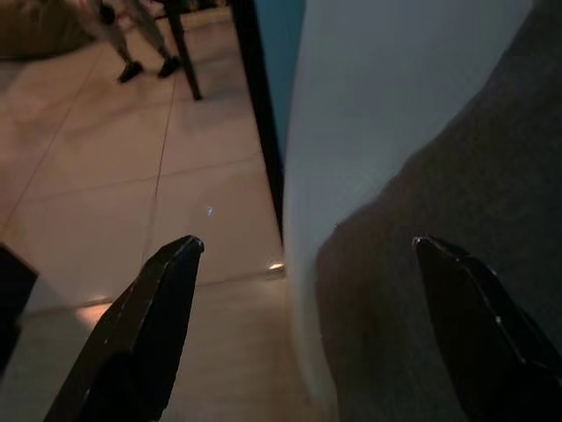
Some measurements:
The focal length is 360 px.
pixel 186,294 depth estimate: 9 cm
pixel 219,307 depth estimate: 87 cm
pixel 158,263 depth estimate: 9 cm
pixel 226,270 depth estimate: 91 cm
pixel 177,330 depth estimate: 9 cm
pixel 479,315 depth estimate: 8 cm
